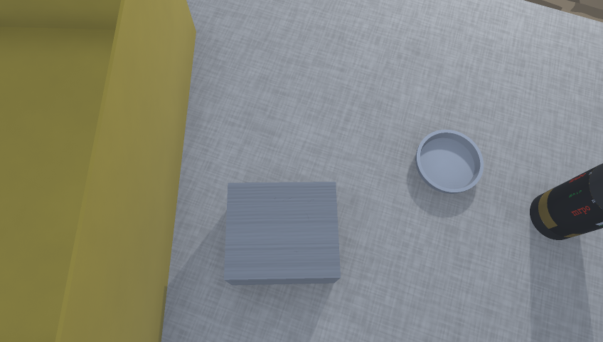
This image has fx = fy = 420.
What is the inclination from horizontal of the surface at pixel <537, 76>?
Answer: 0 degrees
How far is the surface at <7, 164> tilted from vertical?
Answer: 90 degrees
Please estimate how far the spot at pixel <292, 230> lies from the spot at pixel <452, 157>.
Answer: 187 mm
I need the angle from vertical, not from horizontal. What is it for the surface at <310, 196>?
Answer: 90 degrees
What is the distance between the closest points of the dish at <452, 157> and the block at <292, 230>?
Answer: 89 mm
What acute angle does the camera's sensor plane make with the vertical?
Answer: 70 degrees
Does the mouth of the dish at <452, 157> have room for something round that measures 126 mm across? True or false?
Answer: false
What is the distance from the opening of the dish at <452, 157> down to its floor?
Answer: 9 mm
